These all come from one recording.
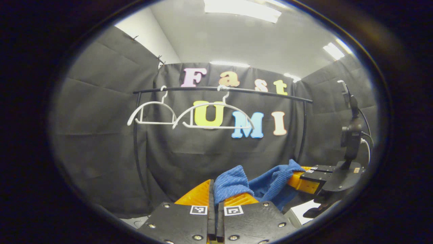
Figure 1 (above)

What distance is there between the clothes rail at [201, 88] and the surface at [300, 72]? 2728 mm
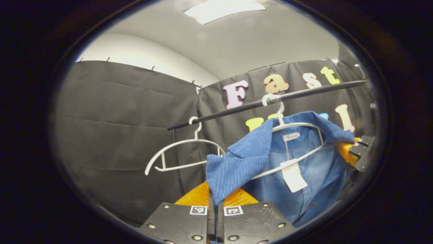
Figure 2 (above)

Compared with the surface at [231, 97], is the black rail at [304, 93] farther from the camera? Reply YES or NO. NO
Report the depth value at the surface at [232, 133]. 950 mm
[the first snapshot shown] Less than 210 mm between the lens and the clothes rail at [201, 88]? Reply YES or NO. NO
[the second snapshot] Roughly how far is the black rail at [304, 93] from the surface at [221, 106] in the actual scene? 942 mm
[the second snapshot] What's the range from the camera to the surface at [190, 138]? 1036 mm
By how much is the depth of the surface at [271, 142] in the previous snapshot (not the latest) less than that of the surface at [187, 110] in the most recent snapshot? 201 mm
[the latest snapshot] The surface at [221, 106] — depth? 1116 mm
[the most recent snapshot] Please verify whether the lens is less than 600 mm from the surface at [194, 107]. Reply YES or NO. NO
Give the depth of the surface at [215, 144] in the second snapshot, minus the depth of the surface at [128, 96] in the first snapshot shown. -265 mm
